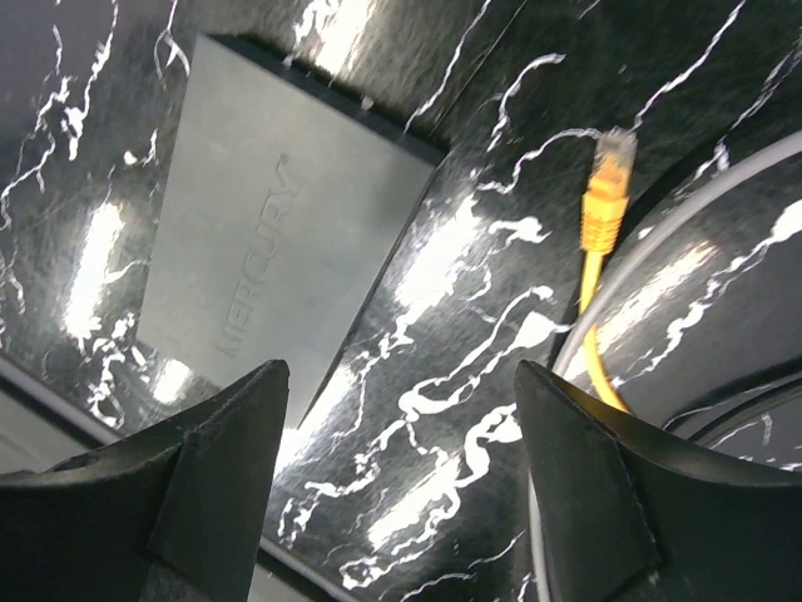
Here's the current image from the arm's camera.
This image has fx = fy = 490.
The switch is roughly 3.8 inches across.
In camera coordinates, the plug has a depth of 7.0 inches.
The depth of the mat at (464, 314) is 9.0 inches.
